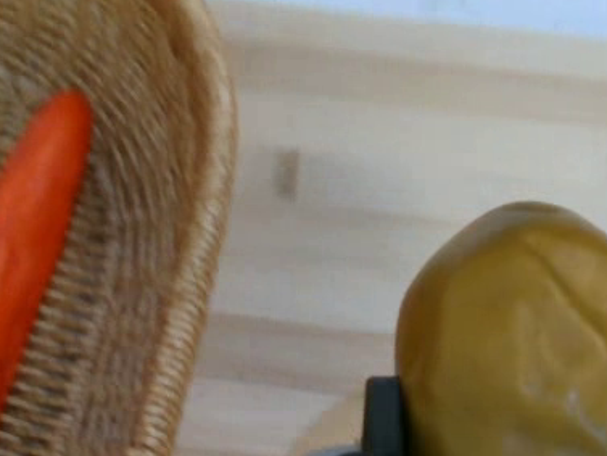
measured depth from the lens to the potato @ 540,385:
6.0 inches
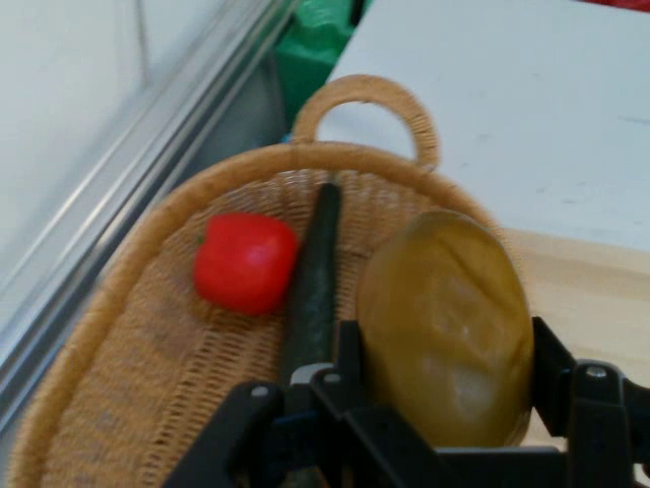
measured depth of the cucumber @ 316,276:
15.9 inches
